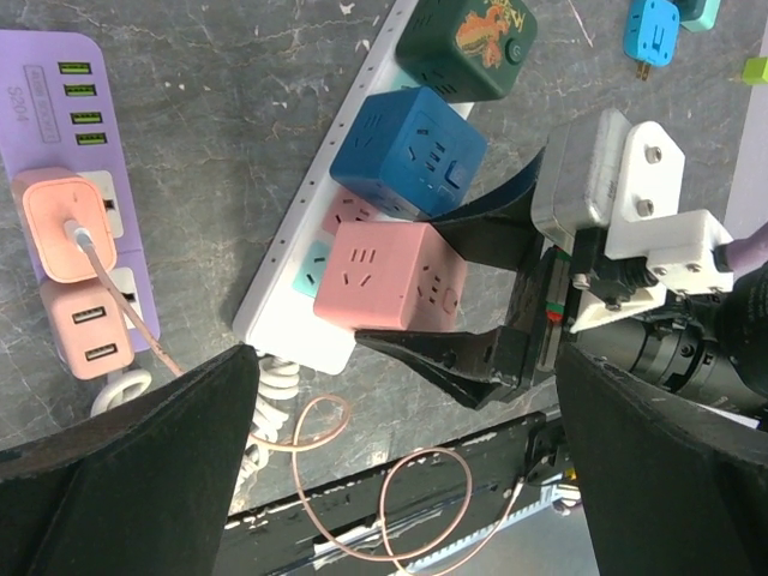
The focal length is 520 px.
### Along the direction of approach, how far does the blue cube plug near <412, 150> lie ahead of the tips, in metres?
0.157

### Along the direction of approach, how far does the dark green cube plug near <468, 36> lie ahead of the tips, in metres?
0.209

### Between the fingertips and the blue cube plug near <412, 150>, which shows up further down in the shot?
the fingertips

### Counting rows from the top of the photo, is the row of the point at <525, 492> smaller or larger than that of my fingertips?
larger

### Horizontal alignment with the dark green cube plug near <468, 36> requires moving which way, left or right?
right

